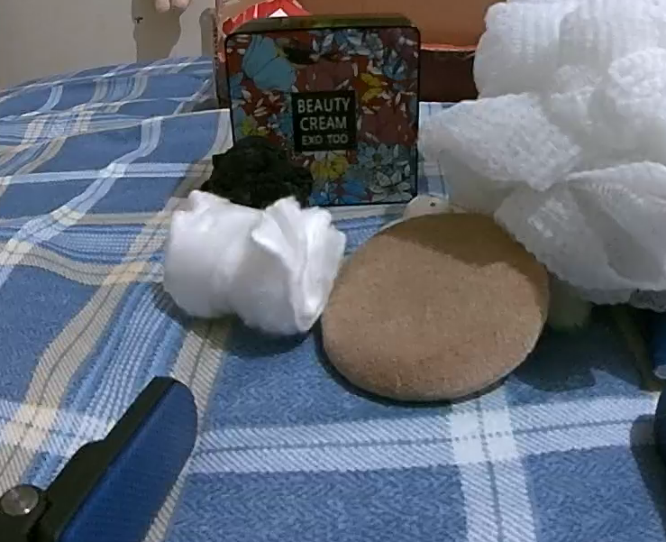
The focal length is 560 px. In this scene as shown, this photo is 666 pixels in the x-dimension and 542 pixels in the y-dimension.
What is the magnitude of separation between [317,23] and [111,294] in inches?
4.53

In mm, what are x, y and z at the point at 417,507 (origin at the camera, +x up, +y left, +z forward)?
(-44, -14, 94)

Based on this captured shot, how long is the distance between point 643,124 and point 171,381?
0.109 m

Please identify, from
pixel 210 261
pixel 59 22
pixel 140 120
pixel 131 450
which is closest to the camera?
pixel 131 450

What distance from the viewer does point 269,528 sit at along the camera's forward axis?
93 millimetres

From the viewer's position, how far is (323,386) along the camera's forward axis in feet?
0.405

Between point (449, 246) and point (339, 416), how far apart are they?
4.8cm

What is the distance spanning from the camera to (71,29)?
132.0 cm

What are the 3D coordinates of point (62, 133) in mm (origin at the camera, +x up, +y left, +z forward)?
(83, 177, 319)

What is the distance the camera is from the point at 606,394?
0.111 metres

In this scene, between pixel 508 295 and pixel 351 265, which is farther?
pixel 351 265

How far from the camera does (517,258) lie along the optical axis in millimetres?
122

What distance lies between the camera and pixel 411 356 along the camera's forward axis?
117mm

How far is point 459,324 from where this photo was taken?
0.118m

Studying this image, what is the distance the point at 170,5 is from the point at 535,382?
1328 mm

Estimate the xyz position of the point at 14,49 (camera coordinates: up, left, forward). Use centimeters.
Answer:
(61.8, 97.6, 135.5)

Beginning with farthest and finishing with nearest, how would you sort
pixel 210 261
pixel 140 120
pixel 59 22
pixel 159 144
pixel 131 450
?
pixel 59 22, pixel 140 120, pixel 159 144, pixel 210 261, pixel 131 450

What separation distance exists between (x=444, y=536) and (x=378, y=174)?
140 millimetres

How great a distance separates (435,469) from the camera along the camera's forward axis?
0.332 ft

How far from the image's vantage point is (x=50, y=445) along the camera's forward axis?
4.33 inches

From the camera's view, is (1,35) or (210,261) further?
(1,35)

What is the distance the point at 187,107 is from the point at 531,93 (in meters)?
0.275

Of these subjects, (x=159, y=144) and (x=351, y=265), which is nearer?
(x=351, y=265)
